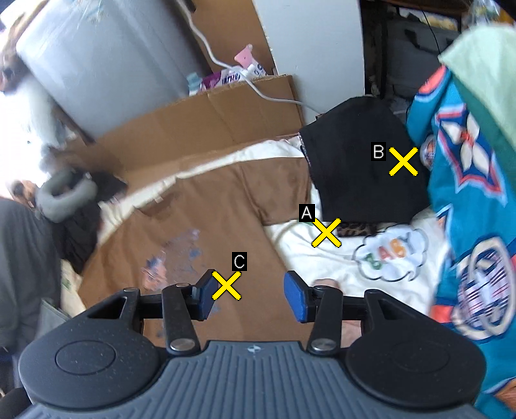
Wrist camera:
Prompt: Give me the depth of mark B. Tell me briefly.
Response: Maybe 0.473 metres.

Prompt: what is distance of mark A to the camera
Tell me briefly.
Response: About 0.533 metres.

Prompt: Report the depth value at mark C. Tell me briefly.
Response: That's 0.538 metres.

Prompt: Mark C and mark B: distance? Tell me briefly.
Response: That's roughly 0.509 metres.

